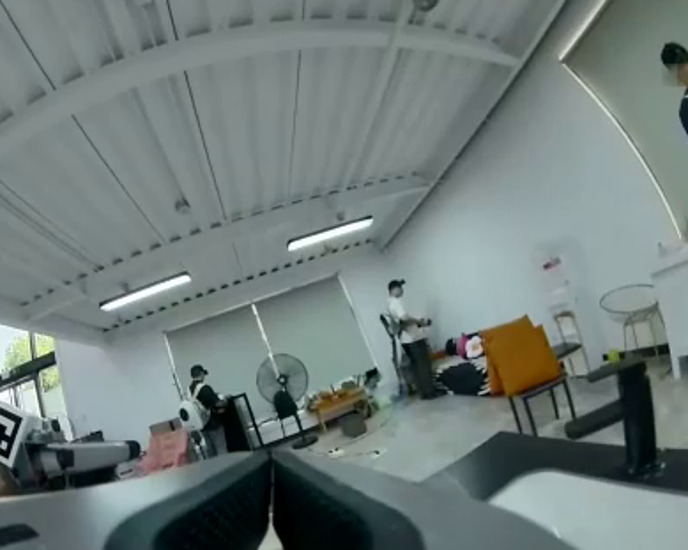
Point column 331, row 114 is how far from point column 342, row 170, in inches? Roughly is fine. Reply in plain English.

The distance separating point column 342, row 170 and point column 331, row 114 is roughly 33 in.

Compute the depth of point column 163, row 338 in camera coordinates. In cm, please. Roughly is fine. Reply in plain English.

In camera coordinates, point column 163, row 338 has a depth of 385 cm.

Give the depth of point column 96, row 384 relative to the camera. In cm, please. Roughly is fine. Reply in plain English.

Point column 96, row 384 is at a depth of 316 cm.

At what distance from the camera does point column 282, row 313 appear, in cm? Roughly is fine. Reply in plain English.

Point column 282, row 313 lies at roughly 468 cm from the camera.

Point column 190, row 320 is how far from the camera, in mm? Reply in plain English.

Point column 190, row 320 appears at a camera distance of 4097 mm.

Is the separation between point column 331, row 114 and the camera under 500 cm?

Yes

